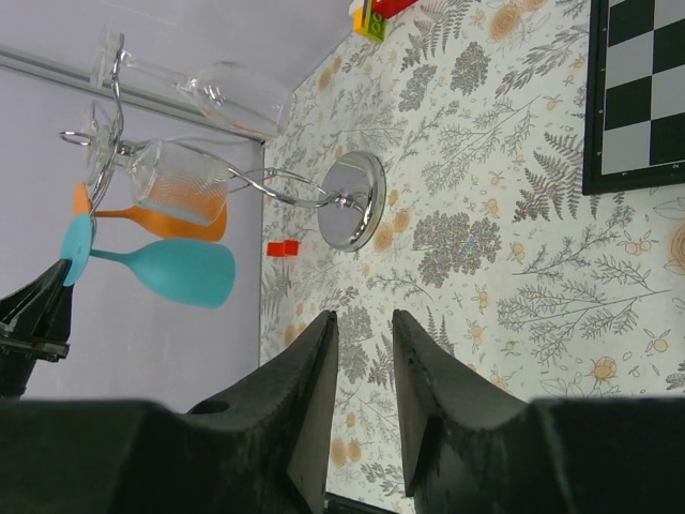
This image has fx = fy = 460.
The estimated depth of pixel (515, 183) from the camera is 452 mm.
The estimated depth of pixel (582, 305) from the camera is 378 mm.
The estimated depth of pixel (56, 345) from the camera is 476 mm.
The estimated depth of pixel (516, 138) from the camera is 458 mm.
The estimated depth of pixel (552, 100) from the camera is 429 mm.
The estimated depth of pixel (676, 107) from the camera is 319 mm.
